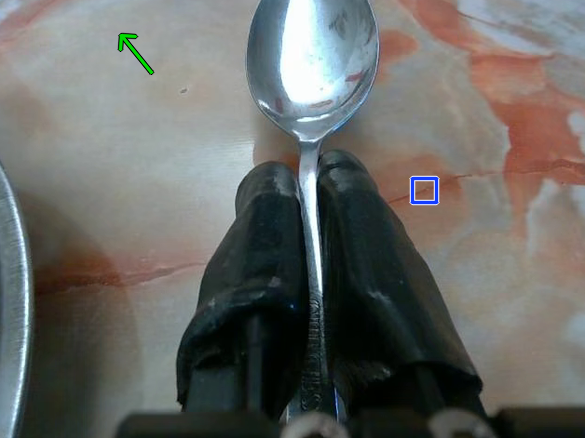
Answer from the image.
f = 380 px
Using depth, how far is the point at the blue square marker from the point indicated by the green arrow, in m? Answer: 0.139 m
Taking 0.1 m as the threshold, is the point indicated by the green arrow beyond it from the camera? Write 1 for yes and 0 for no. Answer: 1
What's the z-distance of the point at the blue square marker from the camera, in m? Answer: 0.125 m
